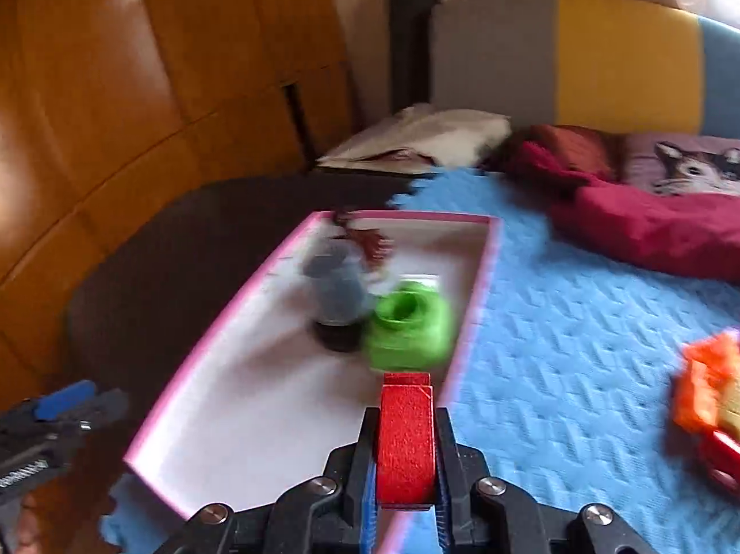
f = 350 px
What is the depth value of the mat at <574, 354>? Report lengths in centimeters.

Looks like 21.7 cm.

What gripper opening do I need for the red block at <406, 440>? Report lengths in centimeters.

The red block at <406, 440>: about 1.6 cm.

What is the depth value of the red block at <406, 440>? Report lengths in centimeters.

Somewhere near 9.6 cm.

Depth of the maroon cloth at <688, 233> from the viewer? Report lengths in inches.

Roughly 9.3 in from the viewpoint.

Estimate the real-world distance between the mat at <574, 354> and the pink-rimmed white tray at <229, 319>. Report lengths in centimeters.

Best guess: 26.2 cm.

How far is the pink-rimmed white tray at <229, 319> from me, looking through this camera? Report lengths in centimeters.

Approximately 26.4 cm.

